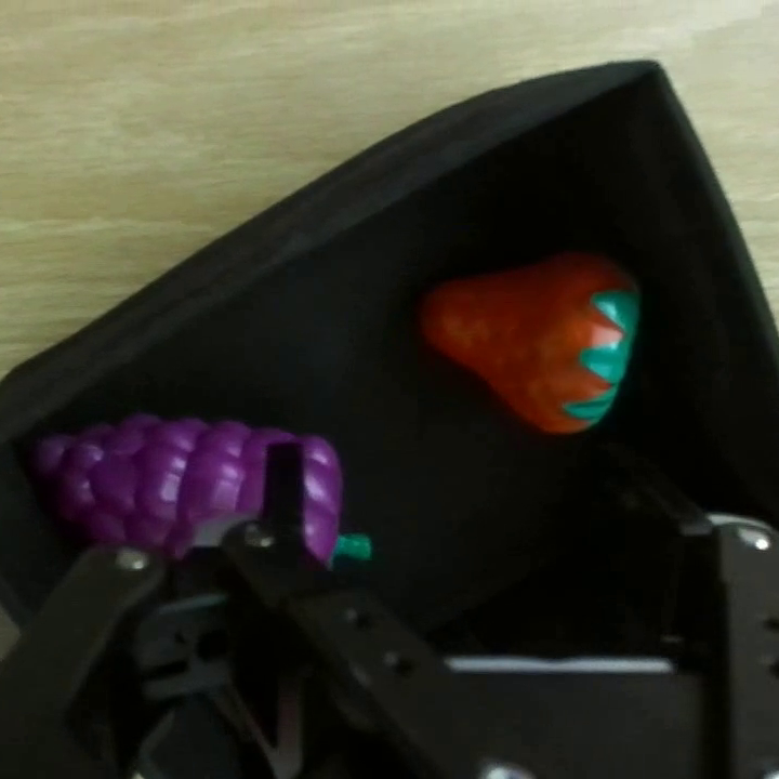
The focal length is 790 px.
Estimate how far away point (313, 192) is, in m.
0.194
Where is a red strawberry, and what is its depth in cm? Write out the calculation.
Location: (519, 335)
Endpoints: (485, 274), (621, 384)
Size in the image = √((621 - 485)² + (384 - 274)²) = 175 px
Physical size ≈ 4.2 cm
Distance from the camera = focal length · physical size / size in the image = 790 · 4.2 / 175 = 19.0 cm
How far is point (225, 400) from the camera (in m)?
0.210
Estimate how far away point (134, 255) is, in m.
0.207
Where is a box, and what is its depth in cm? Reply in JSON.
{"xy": [325, 218], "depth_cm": 15.4}
